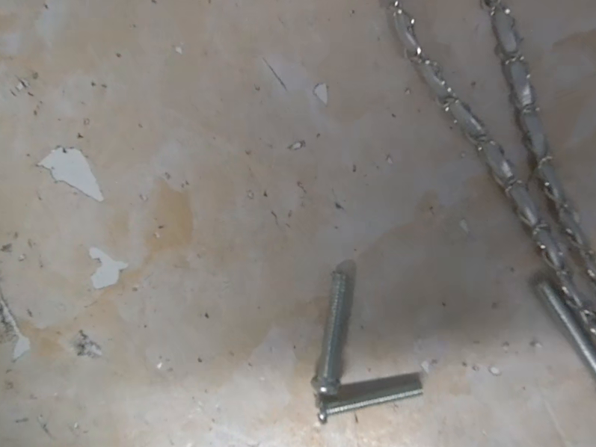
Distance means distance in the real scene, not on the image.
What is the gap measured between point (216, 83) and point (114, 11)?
3.6 cm

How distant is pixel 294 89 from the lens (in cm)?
14.9

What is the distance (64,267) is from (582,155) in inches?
6.16

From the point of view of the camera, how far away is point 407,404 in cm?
15.0

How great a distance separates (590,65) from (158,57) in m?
0.125

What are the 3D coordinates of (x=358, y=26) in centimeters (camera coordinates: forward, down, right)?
(14.8, -5.3, 1.8)

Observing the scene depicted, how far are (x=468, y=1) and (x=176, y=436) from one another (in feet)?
0.486

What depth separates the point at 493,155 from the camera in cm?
14.5

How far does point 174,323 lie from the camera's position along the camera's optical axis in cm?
15.1

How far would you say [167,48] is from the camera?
0.150 meters

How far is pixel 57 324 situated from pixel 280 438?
7.5 cm

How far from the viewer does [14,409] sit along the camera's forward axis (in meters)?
0.153

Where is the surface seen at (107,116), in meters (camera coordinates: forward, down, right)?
(0.151, -0.029, -0.057)

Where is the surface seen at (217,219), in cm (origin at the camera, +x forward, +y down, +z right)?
(15.1, -0.1, -2.4)

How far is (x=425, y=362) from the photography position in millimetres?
149

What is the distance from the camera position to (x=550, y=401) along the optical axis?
14.8 cm

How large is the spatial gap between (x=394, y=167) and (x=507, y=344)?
60 mm

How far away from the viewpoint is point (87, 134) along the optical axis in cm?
15.1
